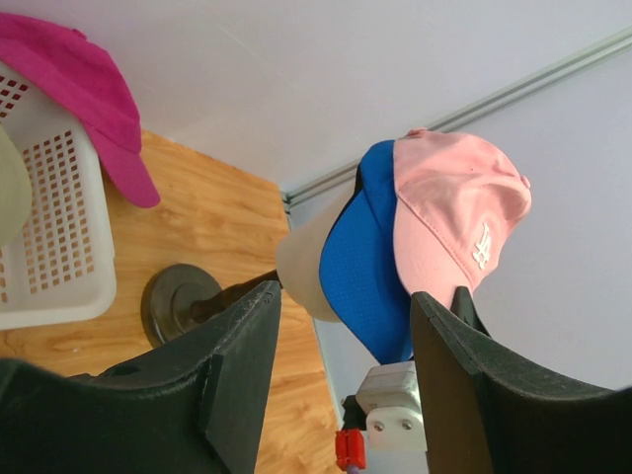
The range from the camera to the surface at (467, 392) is 2.9 in.
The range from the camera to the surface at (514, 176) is 16.8 in.
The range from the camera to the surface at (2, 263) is 18.0 in.
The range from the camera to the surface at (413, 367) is 10.0 in.
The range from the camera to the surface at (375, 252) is 15.1 in.
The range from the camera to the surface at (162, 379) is 2.6 in.
